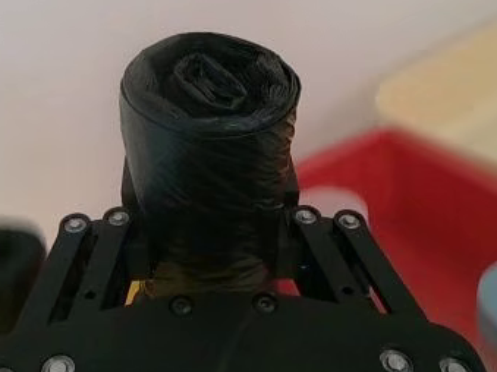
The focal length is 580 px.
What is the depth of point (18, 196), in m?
0.393
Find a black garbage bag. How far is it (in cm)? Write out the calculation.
Location: (210, 98)
Endpoints: (127, 168), (289, 155)
Size in the image = sqrt((289 - 127)^2 + (168 - 155)^2) = 163 px
Real size ≈ 4.1 cm
Distance from the camera = focal length * real size / size in the image = 580 * 4.1 / 163 = 14.6 cm
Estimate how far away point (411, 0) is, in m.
0.476
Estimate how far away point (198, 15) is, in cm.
40.4
